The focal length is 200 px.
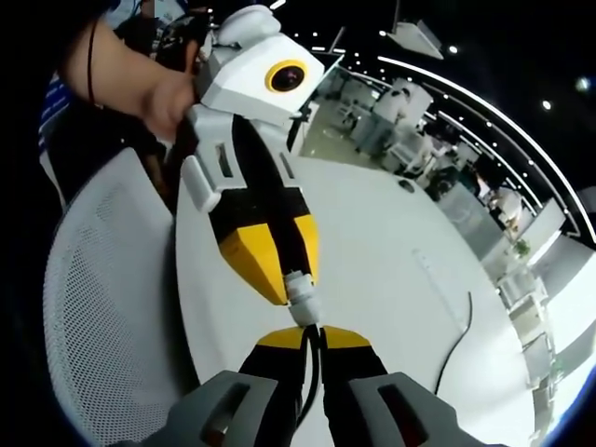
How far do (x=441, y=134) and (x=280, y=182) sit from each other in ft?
13.189

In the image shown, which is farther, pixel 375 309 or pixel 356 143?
pixel 356 143

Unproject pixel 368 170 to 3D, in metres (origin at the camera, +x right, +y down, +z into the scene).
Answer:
(0.278, -0.275, 0.831)

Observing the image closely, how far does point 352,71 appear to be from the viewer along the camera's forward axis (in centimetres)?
392.4

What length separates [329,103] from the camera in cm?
431.1

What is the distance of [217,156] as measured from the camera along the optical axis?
96 mm

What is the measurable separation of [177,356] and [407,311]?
43.4 centimetres

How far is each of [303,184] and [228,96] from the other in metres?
0.463

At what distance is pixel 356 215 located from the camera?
21.01 inches

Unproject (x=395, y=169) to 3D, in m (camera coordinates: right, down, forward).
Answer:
(1.453, -1.032, 2.896)

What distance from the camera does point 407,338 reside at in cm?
31.5

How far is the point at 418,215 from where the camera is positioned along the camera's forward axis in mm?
728

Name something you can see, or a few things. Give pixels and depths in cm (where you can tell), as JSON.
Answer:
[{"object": "black cable", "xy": [315, 347]}, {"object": "gland", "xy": [300, 292], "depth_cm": 10.8}]

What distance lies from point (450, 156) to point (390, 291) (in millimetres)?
3738

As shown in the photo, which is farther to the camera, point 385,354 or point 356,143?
point 356,143

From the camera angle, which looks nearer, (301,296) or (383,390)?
(383,390)

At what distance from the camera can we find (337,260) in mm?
395

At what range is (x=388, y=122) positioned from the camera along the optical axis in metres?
2.800
